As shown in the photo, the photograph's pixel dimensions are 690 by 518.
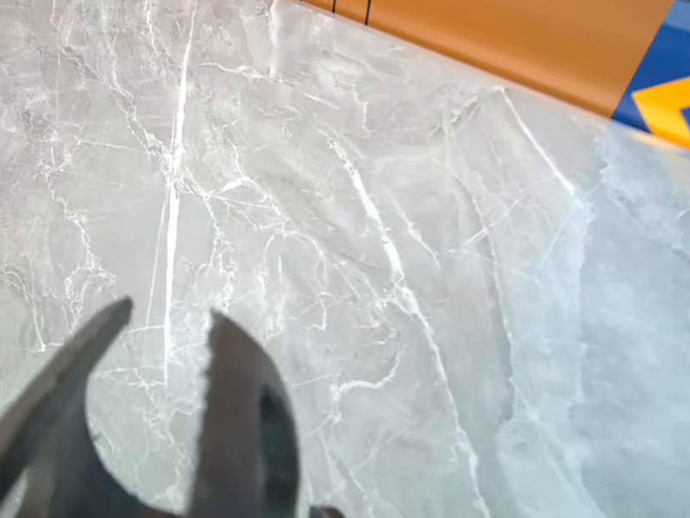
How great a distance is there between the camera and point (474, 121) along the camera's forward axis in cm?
42.8

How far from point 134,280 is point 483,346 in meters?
0.185

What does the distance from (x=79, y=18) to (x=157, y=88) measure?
137 millimetres

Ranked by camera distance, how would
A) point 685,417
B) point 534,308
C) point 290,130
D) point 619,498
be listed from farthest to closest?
1. point 290,130
2. point 534,308
3. point 685,417
4. point 619,498

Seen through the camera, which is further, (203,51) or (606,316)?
(203,51)

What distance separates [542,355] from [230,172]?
0.198m

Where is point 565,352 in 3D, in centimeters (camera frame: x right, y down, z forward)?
(10.0, 4.1, 32.3)

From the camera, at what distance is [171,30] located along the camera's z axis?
46.7 centimetres

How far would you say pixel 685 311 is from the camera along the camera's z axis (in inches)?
13.78

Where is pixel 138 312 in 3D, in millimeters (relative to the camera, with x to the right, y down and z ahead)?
(-113, 28, 297)

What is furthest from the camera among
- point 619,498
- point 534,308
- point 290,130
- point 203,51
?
point 203,51

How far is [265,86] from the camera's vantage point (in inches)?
16.91

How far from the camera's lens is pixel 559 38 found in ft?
1.511

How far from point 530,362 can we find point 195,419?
6.48 inches

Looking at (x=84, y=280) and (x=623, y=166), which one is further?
(x=623, y=166)

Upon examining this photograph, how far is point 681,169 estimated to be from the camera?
41.8 cm

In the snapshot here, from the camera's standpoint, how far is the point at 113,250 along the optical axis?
318 mm

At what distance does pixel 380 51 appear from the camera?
472mm

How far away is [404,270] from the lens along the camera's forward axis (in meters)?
0.340

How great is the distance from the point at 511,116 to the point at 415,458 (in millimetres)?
249

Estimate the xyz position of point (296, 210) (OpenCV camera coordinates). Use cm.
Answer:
(-3.2, -2.8, 35.8)

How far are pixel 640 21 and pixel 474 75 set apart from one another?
0.099 m

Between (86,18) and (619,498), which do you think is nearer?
(619,498)
